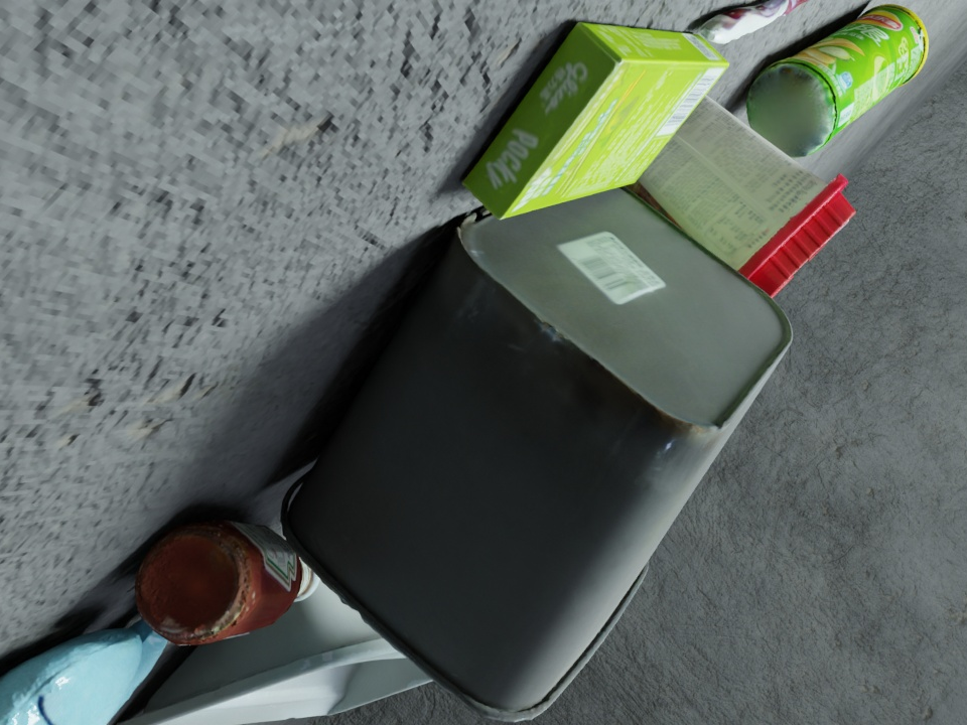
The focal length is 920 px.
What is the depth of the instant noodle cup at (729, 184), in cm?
58.6
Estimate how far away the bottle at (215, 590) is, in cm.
53.0
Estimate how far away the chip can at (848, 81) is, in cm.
73.7
